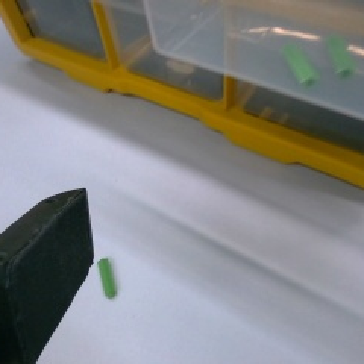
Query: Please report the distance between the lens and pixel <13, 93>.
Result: About 35 centimeters.
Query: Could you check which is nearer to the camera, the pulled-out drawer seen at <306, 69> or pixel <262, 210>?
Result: The pulled-out drawer seen at <306, 69>.
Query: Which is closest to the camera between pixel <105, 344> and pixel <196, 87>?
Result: Pixel <105, 344>.
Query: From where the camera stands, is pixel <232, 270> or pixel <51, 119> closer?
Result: Pixel <232, 270>.
